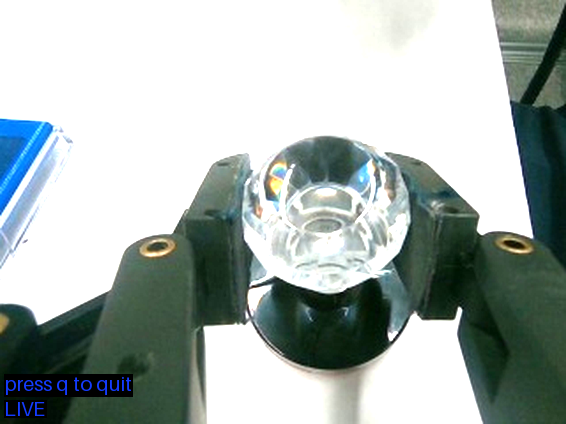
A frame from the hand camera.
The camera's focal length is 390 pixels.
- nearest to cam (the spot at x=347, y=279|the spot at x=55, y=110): The spot at x=347, y=279
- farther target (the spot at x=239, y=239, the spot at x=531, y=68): The spot at x=531, y=68
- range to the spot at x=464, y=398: 4.4 inches
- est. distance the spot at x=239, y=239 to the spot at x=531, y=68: 48.4 inches
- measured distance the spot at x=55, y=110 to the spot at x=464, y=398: 8.3 inches
